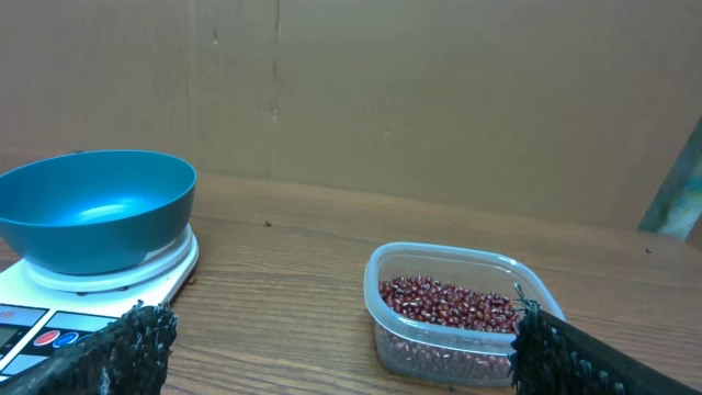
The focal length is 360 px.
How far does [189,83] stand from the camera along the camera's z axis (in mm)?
585

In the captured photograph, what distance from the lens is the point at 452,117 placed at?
0.575 metres

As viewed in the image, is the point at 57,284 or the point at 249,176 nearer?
the point at 57,284

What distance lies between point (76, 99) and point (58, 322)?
0.486m

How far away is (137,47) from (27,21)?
177 millimetres

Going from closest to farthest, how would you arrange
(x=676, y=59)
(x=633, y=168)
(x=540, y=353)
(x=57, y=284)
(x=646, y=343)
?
(x=540, y=353)
(x=57, y=284)
(x=646, y=343)
(x=676, y=59)
(x=633, y=168)

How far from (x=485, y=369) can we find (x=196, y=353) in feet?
0.760

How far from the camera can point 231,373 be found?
282 mm

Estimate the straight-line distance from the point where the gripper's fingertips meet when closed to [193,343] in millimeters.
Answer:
264

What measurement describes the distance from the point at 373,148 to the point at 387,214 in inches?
4.65

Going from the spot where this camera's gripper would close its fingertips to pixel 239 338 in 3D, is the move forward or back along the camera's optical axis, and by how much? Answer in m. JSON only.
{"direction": "forward", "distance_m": 0.219}

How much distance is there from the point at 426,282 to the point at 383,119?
32.1 cm

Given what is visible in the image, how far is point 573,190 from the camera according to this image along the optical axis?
0.607m

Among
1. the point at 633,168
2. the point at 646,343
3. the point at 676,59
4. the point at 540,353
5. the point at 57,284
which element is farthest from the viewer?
the point at 633,168

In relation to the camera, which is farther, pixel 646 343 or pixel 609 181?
pixel 609 181

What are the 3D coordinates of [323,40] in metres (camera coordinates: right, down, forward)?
(-0.038, -0.238, 0.544)

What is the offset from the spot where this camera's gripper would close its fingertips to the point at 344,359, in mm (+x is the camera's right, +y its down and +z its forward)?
(-3, 106, 212)

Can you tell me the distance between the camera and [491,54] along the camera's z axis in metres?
0.534

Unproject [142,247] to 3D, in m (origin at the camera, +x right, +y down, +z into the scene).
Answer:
(-0.181, 0.045, 0.310)

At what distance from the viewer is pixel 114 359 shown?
7.1cm

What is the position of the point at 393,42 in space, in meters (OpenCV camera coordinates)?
(0.068, -0.232, 0.538)

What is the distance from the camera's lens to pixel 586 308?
405mm

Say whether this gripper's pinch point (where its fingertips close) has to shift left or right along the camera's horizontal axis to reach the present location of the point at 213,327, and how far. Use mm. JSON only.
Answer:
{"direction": "left", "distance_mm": 122}

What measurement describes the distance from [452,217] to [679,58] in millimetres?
397

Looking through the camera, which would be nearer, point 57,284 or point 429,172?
point 57,284

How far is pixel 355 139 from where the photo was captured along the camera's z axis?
0.602 meters

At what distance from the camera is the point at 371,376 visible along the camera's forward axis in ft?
0.963
